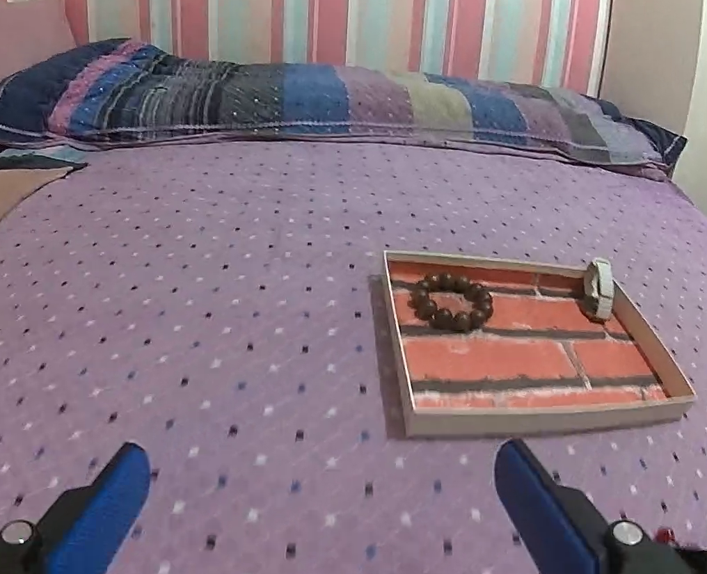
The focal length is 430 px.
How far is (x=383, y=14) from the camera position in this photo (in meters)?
1.41

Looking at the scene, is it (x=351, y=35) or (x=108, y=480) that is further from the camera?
(x=351, y=35)

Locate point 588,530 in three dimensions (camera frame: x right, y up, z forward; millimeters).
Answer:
(49, -48, 68)

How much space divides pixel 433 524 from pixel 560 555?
0.741 ft

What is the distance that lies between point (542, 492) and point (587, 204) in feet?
3.04

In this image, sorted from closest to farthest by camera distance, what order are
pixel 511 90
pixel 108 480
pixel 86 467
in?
pixel 108 480
pixel 86 467
pixel 511 90

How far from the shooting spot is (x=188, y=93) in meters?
1.01

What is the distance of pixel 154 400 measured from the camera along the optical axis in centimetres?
33.4

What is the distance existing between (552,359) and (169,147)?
3.118ft

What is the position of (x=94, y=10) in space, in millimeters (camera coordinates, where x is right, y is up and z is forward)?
(-1028, 1180, 1254)

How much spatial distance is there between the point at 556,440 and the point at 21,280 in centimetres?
66.8

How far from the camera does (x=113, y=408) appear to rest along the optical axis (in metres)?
0.32

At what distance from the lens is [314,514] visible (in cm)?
26.7

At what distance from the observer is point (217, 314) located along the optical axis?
1.452 ft

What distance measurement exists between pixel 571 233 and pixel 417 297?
16.17 inches

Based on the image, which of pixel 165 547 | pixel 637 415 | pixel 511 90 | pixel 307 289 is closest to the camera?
pixel 165 547

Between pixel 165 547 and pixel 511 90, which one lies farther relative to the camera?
pixel 511 90

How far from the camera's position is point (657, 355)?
0.42 metres

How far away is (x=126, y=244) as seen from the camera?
0.55m

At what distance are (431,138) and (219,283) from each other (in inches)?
29.87

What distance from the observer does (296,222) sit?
63.4cm

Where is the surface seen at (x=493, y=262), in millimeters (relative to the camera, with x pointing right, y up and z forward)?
(176, 32, 520)

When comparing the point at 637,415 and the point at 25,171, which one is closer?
the point at 637,415
